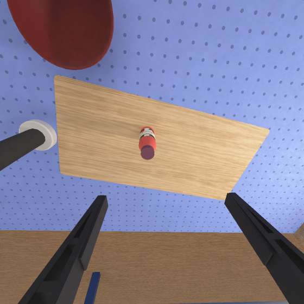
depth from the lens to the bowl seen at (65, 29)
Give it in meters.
About 0.298 meters from the camera.

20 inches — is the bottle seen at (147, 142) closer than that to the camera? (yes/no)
yes

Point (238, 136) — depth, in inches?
Estimated at 17.0 inches.

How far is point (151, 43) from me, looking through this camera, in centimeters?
The camera is 31.8 centimeters from point (151, 43).

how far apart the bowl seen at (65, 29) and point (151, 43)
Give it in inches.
Around 7.4 inches, point to point.

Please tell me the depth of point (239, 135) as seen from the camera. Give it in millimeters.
About 431 millimeters from the camera.

